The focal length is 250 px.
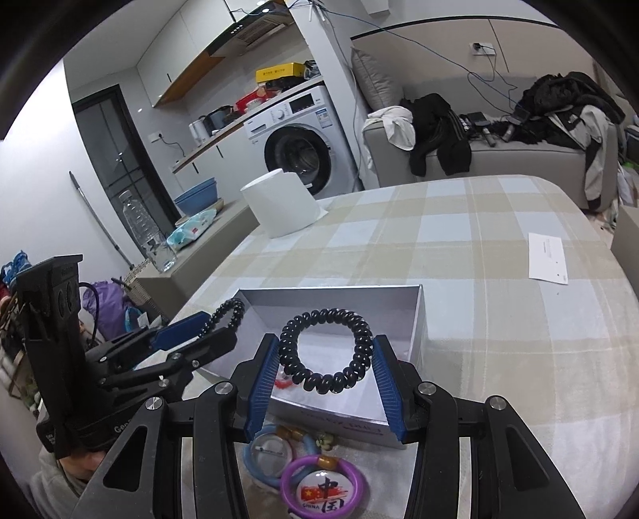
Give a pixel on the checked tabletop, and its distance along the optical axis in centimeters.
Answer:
(500, 287), 19.8 centimeters

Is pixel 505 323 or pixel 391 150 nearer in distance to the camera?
pixel 505 323

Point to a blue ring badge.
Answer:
[269,455]

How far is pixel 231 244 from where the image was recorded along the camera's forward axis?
0.574 metres

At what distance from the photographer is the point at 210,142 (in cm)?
155.2

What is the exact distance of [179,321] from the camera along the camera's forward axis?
0.178 meters

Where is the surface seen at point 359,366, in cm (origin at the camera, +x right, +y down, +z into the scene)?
(1.5, 4.0, 10.5)

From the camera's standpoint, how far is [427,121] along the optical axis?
0.935 m

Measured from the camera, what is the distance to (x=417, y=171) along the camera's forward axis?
0.966m

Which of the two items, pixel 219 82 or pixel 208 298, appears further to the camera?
pixel 219 82

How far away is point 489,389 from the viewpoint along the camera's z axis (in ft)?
0.445

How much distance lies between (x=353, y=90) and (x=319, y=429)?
1.411 m

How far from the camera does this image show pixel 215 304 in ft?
1.214

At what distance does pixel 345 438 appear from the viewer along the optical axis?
15.1 cm

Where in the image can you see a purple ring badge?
(323, 488)

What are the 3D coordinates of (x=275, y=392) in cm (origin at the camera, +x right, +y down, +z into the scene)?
(-4.7, 10.7, 20.5)

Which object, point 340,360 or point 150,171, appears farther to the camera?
point 150,171

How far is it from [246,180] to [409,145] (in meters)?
1.246

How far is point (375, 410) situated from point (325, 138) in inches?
53.09

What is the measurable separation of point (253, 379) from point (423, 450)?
62mm
